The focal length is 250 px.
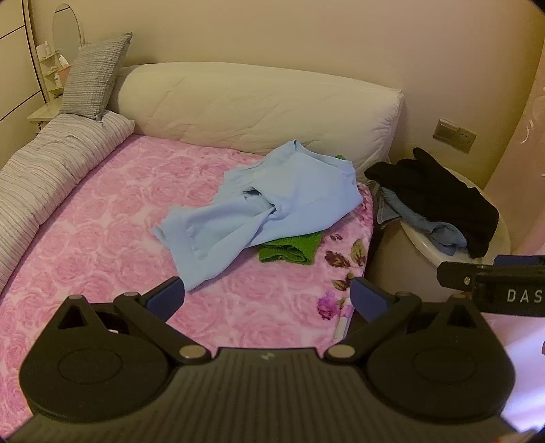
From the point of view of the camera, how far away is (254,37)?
70.7 centimetres

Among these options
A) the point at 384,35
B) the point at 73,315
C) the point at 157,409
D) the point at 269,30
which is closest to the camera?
the point at 157,409

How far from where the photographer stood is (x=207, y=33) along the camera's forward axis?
2.393 ft

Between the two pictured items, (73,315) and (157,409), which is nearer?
(157,409)

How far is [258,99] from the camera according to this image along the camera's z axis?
0.723 meters

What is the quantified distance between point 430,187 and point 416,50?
448 millimetres

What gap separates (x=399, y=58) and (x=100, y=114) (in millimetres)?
1131

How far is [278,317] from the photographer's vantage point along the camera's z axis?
47.5 cm

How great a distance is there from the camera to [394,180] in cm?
66.0

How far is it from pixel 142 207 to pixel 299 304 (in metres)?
0.510

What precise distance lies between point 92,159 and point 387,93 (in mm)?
1018

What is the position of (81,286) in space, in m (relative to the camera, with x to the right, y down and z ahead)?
(-0.492, 0.176, 0.511)

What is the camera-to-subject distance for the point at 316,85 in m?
0.675

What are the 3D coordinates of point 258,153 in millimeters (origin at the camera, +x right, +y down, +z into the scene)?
(-33, -213, 799)

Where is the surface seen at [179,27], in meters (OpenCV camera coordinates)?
(-0.350, -0.751, 0.728)

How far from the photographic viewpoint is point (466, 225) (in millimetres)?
543

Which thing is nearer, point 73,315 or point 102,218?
point 73,315

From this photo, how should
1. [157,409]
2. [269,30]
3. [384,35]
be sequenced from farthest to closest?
[269,30] → [384,35] → [157,409]

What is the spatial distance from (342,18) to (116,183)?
35.95 inches

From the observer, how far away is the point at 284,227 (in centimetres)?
56.2

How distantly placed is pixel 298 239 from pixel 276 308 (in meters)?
0.163

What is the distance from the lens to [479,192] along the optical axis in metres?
0.602

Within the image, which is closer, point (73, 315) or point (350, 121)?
point (73, 315)
